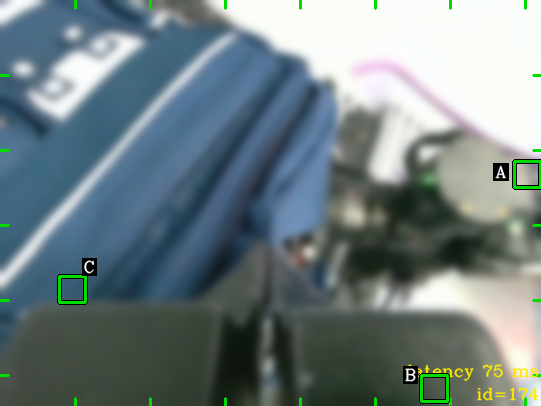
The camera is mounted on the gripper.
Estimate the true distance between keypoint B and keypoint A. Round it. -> roughly 0.23m
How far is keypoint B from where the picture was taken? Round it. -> roughly 0.03m
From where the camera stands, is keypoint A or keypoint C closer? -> keypoint C
